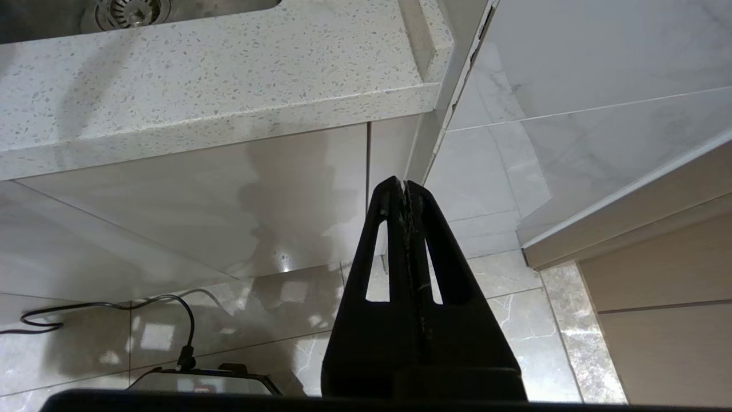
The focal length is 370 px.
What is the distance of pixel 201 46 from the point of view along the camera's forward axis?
295 millimetres

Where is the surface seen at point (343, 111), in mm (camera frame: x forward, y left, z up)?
(297, 20, 78)

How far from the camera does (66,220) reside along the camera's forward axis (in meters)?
0.42

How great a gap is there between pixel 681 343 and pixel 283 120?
3.425 feet

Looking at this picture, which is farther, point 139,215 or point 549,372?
point 549,372

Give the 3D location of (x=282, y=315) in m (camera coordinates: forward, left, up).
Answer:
(1.045, 0.245, -0.307)

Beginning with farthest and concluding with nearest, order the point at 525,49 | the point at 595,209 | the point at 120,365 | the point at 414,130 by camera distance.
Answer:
the point at 120,365, the point at 595,209, the point at 414,130, the point at 525,49

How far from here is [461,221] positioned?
2.259ft

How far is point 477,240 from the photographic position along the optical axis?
88.4 centimetres

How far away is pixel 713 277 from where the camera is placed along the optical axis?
0.73 metres

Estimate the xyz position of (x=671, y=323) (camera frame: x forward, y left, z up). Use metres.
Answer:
(0.860, -0.714, -0.274)

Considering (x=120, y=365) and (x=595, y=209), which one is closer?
(x=595, y=209)

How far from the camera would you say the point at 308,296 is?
106.2 cm

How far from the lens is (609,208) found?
0.77 metres

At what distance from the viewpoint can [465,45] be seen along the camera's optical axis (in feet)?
0.78

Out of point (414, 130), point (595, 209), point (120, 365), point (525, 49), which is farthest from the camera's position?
point (120, 365)

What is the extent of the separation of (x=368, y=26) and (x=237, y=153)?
6.23 inches

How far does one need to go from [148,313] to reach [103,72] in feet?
3.09

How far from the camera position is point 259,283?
1055 millimetres

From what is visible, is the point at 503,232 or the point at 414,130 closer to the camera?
the point at 414,130

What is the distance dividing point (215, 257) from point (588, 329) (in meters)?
1.07

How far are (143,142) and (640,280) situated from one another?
1.08 m

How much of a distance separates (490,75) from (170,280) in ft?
2.78
